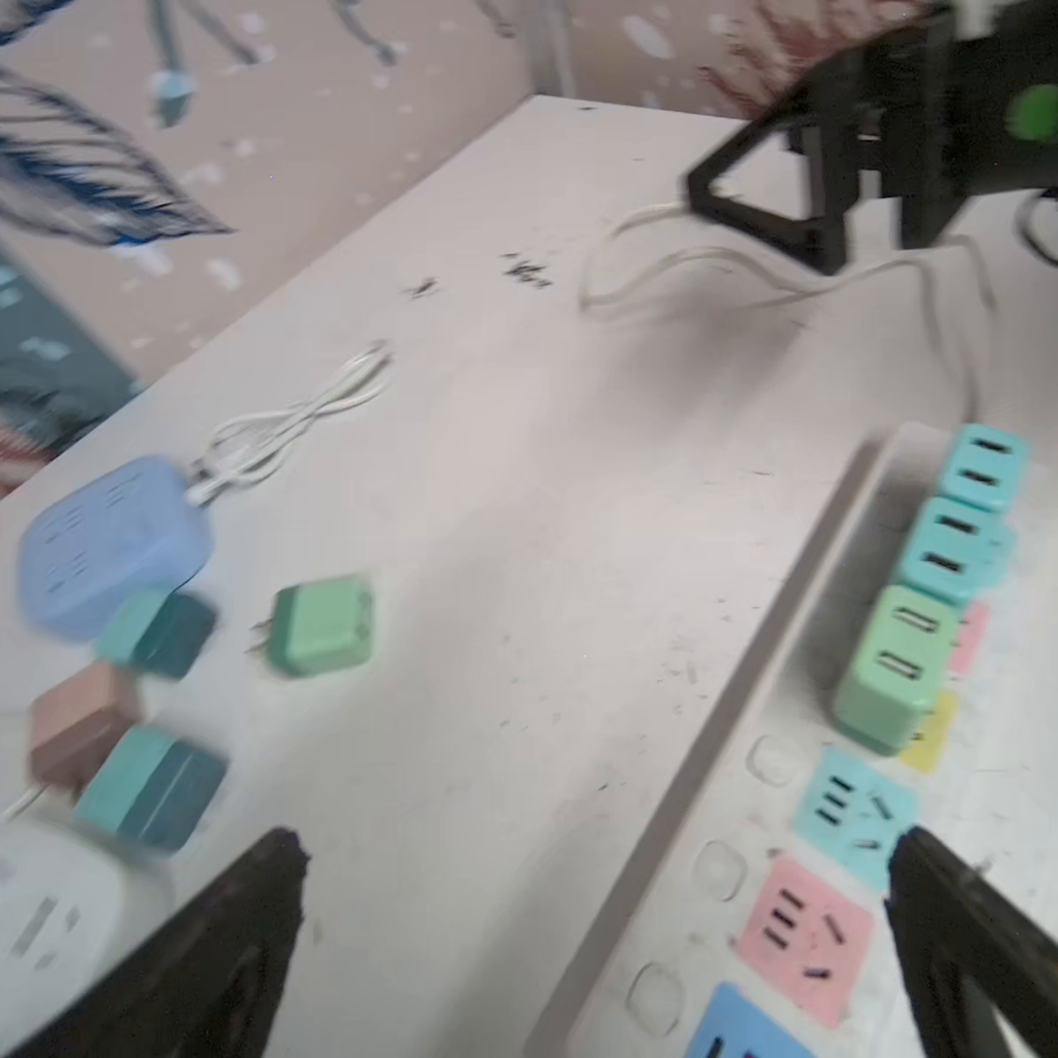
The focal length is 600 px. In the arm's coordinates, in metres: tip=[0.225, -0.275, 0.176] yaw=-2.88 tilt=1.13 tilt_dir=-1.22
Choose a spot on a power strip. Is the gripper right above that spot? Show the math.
Power strip: pixel (739, 945)
Going straight down, the gripper lands at: (658, 938)
Gap right in the image: about 0.027 m
Gap up in the image: about -0.003 m
Image right, in the arm's axes = (cos(yaw), sin(yaw)) = (cos(-2.88), sin(-2.88)) = (-0.966, -0.259)
Image up, in the arm's axes = (-sin(yaw), cos(yaw)) = (0.259, -0.966)
Move = gap right * image right + gap up * image up = 0.027 * (-0.966, -0.259) + (-0.003) * (0.259, -0.966) = (-0.027, -0.004) m
Target = tip + move = (0.225, -0.275) + (-0.027, -0.004) = (0.198, -0.279) m
Length of the move = sqrt((-0.027)^2 + (-0.004)^2) = 0.027 m
Lined up (within 0.02 m)? 0.027 >= 0.02, so no
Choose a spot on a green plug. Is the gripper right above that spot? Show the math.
Green plug: pixel (322, 611)
Going straight down, the gripper lands at: (658, 938)
Gap right in the image: about -0.163 m
Gap up in the image: about 0.135 m
Image right, in the arm's axes = (cos(yaw), sin(yaw)) = (cos(-2.88), sin(-2.88)) = (-0.966, -0.259)
Image up, in the arm's axes = (-sin(yaw), cos(yaw)) = (0.259, -0.966)
Move = gap right * image right + gap up * image up = -0.163 * (-0.966, -0.259) + 0.135 * (0.259, -0.966) = (0.192, -0.088) m
Target = tip + move = (0.225, -0.275) + (0.192, -0.088) = (0.417, -0.363) m
Length of the move = sqrt(0.192^2 + (-0.088)^2) = 0.211 m
Lined up (within 0.02 m)? 0.211 >= 0.02, so no
